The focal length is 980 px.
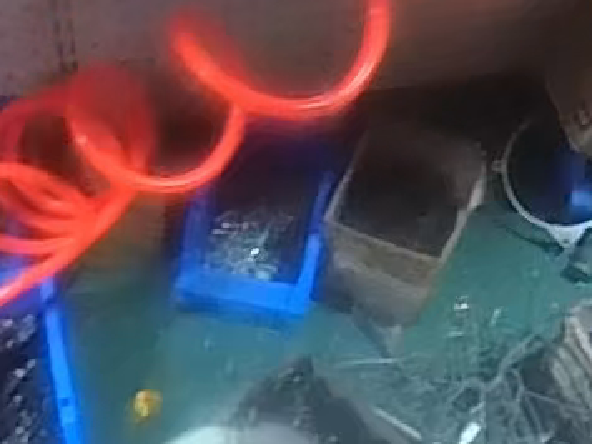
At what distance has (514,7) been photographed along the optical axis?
93.0cm

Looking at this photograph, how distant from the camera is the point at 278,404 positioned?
0.733m

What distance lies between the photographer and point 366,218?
890 mm

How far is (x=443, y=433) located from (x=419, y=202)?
20.4 centimetres

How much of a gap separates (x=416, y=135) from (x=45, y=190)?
34.8 cm

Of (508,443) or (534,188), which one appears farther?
(534,188)

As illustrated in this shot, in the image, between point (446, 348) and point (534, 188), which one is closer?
point (446, 348)

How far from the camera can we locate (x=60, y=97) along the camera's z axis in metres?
0.640

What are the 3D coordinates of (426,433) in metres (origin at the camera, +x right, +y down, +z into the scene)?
(0.107, 0.173, 0.808)

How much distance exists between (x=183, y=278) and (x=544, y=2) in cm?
42.8

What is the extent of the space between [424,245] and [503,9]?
23.9cm

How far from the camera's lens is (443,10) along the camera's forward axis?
921 mm

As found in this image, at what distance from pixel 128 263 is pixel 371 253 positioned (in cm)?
23.3

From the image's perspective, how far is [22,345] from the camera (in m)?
0.804

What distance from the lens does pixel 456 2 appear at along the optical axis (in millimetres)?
922

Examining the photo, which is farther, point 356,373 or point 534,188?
point 534,188

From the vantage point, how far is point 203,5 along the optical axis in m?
0.873

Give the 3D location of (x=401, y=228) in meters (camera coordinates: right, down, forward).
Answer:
(0.095, 0.006, 0.886)

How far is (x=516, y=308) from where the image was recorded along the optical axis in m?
0.887

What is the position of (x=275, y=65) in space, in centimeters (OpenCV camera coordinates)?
(-2.0, -14.9, 93.7)

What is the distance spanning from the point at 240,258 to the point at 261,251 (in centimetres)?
2.0
